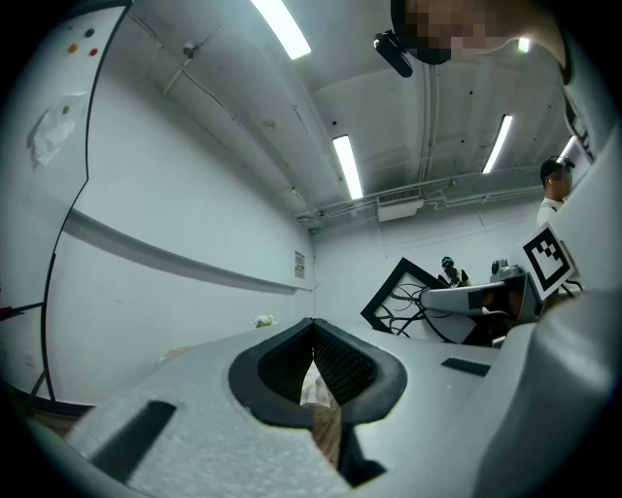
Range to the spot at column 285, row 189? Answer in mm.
about 2492 millimeters
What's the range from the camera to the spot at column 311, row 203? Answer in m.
about 3.21 meters
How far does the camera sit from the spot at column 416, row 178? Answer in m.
about 2.60 meters
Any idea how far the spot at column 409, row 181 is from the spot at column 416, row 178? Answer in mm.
about 162 millimeters
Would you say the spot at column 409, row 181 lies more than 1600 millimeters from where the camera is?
yes
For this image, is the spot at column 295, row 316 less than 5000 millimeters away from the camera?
yes
